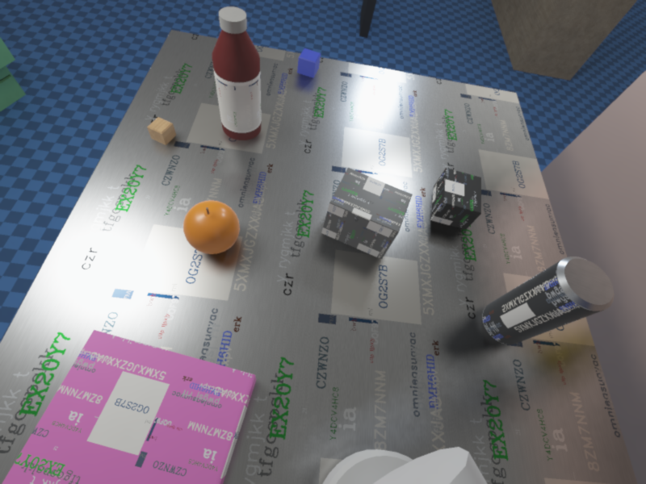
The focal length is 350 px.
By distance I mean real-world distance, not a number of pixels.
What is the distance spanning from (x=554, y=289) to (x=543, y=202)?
0.915 ft

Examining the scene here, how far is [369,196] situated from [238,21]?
0.795 feet

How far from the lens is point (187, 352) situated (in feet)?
1.174

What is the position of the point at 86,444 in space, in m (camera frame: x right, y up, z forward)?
(-0.194, -0.166, 0.284)

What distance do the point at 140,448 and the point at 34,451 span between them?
0.265 feet

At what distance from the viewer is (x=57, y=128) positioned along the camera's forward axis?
1341 millimetres

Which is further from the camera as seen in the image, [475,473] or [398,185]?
[398,185]

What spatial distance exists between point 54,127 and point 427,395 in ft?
5.338

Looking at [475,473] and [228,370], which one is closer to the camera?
[475,473]

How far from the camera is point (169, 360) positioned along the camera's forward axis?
0.323 metres

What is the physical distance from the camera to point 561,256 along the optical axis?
488 mm

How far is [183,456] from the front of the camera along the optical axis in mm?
289

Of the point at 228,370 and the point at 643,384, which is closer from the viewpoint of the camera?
the point at 228,370

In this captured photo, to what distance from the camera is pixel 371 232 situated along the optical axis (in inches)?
16.03

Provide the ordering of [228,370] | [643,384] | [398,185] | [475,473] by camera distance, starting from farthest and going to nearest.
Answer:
1. [643,384]
2. [398,185]
3. [228,370]
4. [475,473]

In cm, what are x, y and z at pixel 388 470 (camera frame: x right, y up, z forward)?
(5.7, -20.0, 30.1)

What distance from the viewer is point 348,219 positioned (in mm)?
405

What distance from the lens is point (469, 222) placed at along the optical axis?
1.547ft

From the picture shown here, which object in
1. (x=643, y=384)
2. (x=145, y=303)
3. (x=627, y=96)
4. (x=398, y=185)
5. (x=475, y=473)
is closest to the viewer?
(x=475, y=473)

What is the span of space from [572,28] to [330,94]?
6.353ft

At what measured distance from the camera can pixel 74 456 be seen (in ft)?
0.914

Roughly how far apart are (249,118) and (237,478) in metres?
0.423

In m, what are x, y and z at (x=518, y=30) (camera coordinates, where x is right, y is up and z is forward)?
(1.131, 1.229, 2.001)
